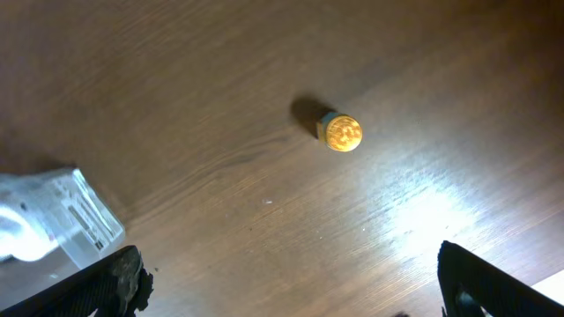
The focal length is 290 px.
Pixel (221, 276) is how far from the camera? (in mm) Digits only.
388
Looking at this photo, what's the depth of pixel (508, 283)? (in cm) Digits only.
6.7
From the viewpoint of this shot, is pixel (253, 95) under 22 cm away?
Nope.
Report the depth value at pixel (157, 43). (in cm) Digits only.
32.4
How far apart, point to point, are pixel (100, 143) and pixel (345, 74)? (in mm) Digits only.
307
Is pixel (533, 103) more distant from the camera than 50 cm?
Nope.
